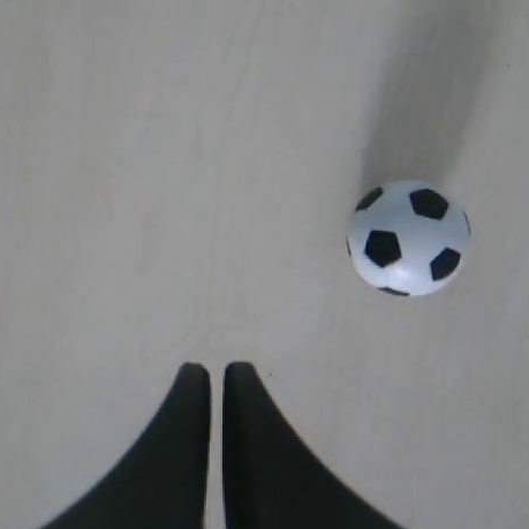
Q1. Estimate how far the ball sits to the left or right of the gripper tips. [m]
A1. 0.052 m right

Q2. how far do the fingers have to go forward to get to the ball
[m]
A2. 0.048 m

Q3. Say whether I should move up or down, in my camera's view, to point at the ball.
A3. up

